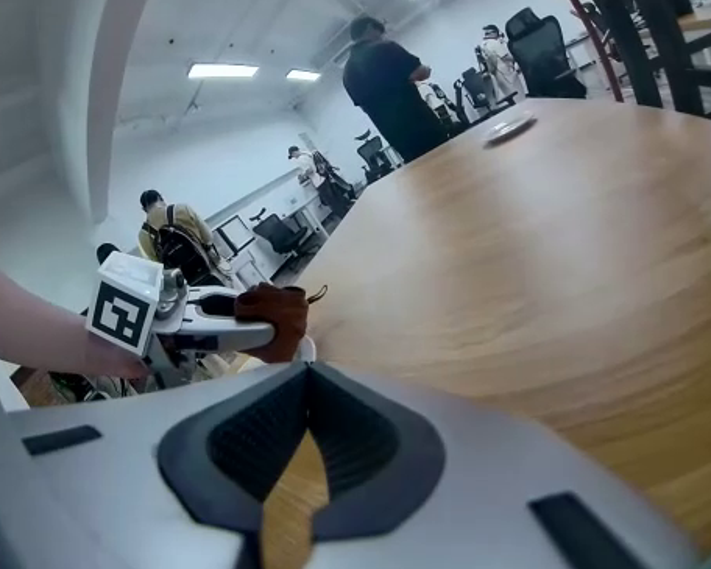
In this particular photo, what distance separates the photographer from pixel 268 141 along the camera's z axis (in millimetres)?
3981

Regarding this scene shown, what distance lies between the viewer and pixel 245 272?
3.145 m

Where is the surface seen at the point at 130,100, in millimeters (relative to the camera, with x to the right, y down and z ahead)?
(-2560, -2118, 1424)

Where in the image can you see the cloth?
(279, 317)

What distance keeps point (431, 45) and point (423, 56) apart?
11.12 inches

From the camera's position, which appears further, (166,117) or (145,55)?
(166,117)

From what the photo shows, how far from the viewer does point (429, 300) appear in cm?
25.5

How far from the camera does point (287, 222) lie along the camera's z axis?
3798 mm

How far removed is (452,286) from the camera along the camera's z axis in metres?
0.252

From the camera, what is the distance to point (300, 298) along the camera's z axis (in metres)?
0.258

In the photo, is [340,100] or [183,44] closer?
[183,44]

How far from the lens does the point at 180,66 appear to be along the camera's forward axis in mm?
1586

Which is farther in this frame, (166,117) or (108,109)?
(166,117)

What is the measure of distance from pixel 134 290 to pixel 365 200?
31.96 inches

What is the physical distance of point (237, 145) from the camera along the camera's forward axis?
3.351 meters

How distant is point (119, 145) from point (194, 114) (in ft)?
4.522

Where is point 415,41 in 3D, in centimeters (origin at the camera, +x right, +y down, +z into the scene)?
(151.2, -478.3, 332.5)

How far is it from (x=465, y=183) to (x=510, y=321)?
369 millimetres
